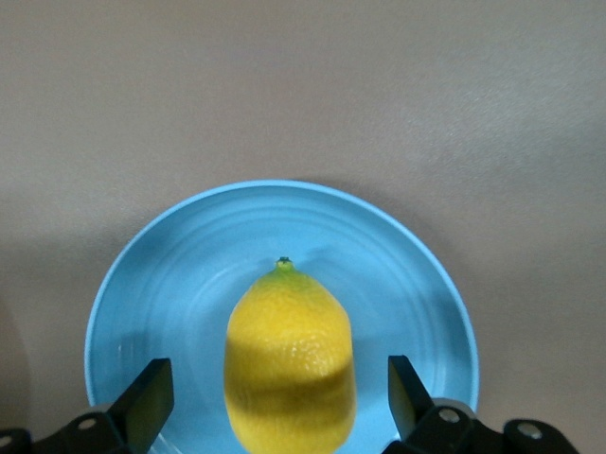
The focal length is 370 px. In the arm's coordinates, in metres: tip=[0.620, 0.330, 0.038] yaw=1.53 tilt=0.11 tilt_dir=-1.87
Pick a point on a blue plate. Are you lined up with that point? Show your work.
Blue plate: pixel (170, 283)
Going straight down, the gripper lands at: (281, 361)
Offset right in the picture ≈ -0.063 m
Offset up in the picture ≈ 0.028 m
Picture right, in the arm's axes = (cos(yaw), sin(yaw)) = (cos(1.53), sin(1.53)) = (0.041, 0.999)
Picture up, in the arm's axes = (-sin(yaw), cos(yaw)) = (-0.999, 0.041)
Move = offset right · picture right + offset up · picture up = -0.063 · (0.041, 0.999) + 0.028 · (-0.999, 0.041) = (-0.031, -0.062) m
New position = tip + move = (0.620, 0.330) + (-0.031, -0.062) = (0.589, 0.268) m
Distance to move = √((-0.031)² + (-0.062)²) = 0.069 m
Lined up (within 0.02 m)? 0.069 ≥ 0.02, so no
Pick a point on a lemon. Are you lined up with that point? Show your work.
Lemon: pixel (289, 364)
Going straight down, the gripper lands at: (281, 361)
Offset right in the picture ≈ 0.007 m
Offset up in the picture ≈ 0.008 m
Picture right, in the arm's axes = (cos(yaw), sin(yaw)) = (cos(1.53), sin(1.53)) = (0.041, 0.999)
Picture up, in the arm's axes = (-sin(yaw), cos(yaw)) = (-0.999, 0.041)
Move = offset right · picture right + offset up · picture up = 0.007 · (0.041, 0.999) + 0.008 · (-0.999, 0.041) = (-0.008, 0.007) m
New position = tip + move = (0.620, 0.330) + (-0.008, 0.007) = (0.612, 0.337) m
Distance to move = √((-0.008)² + 0.007²) = 0.011 m
Lined up (within 0.02 m)? 0.011 < 0.02, so yes
